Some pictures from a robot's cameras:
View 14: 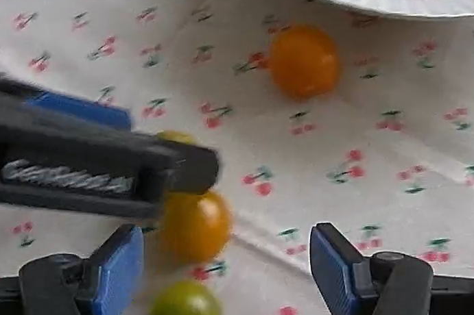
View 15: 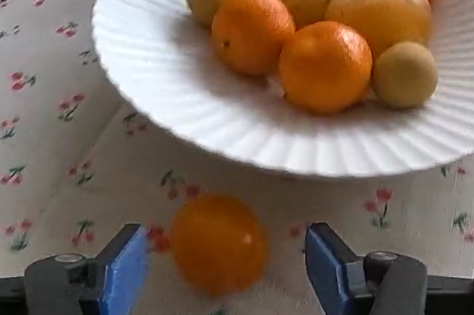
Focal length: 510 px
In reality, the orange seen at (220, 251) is 1.3 in wide.
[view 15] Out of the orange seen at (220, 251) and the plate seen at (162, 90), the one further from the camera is the plate.
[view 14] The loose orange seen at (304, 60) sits 9.3 in from the camera.
